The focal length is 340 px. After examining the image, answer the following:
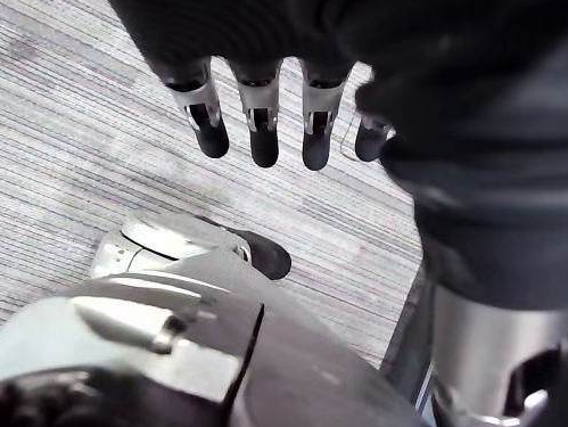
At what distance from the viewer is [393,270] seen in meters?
0.616

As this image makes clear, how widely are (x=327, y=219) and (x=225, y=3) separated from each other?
21.04 inches

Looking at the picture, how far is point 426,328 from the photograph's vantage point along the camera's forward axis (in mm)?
543

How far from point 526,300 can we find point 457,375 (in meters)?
0.025

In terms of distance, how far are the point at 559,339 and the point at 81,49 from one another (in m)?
0.644

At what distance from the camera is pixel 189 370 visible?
0.083m

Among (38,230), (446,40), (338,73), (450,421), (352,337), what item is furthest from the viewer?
(352,337)

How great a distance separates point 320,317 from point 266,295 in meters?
0.445

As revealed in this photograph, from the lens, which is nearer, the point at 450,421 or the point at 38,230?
the point at 450,421

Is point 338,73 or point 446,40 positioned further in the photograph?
point 338,73

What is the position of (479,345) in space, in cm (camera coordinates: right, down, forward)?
(4.0, 2.7, 6.7)

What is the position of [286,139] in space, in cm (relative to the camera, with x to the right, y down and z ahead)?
(0.5, -12.4, 59.7)

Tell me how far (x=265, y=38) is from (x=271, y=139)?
9.9 cm

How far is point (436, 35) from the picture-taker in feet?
0.169

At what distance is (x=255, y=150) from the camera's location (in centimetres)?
19.4

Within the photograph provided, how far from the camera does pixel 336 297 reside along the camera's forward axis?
593mm

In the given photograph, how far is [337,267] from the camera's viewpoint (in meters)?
0.597

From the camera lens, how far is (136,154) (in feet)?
1.794

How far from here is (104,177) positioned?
1.757ft

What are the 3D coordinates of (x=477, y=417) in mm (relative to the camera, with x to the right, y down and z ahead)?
(44, 46, 73)

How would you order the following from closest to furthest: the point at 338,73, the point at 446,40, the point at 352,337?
the point at 446,40
the point at 338,73
the point at 352,337

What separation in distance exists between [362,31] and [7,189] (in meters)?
0.600

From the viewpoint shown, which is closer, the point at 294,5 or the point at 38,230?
the point at 294,5
